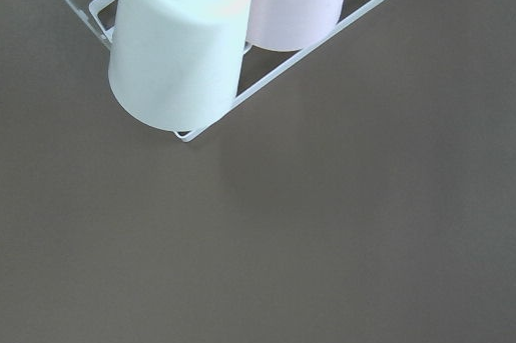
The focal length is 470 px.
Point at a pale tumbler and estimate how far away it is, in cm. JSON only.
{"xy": [181, 15], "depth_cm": 18.6}
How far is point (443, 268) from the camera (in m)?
0.304
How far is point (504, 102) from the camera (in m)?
0.310
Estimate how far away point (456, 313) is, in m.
0.302
